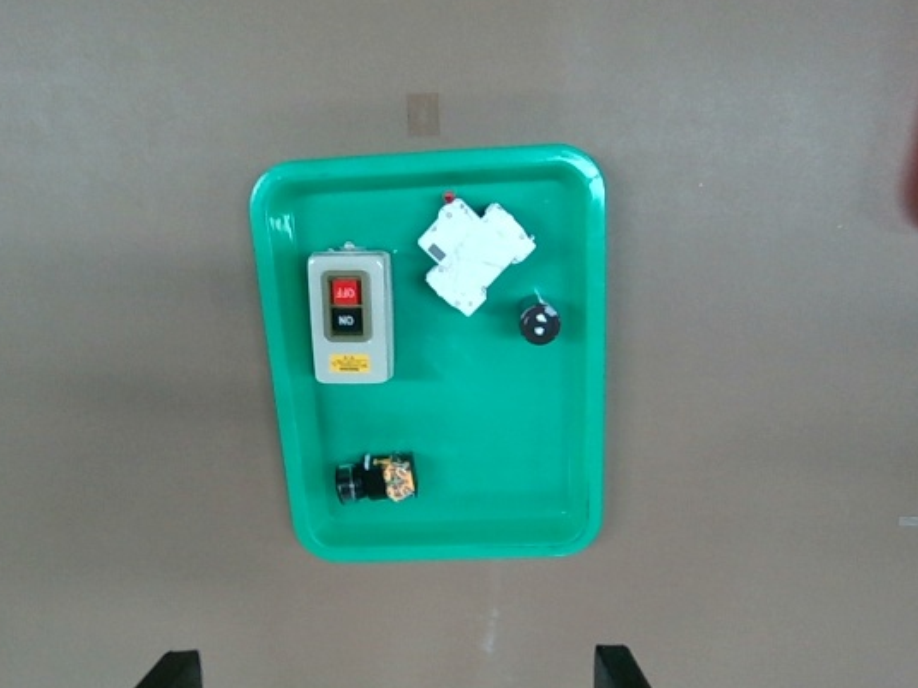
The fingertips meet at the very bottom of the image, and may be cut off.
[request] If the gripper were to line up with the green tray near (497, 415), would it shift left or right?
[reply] Right
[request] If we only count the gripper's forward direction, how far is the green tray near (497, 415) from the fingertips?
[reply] 40.2 cm
